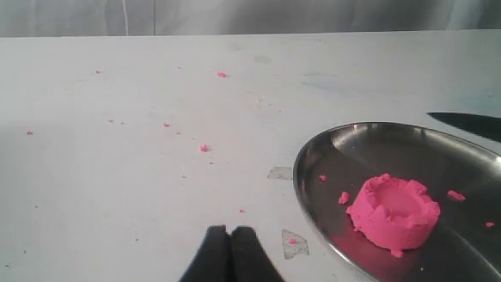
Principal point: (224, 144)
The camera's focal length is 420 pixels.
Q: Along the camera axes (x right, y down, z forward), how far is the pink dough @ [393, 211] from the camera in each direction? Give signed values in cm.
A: (13.7, 5.5, 34.7)
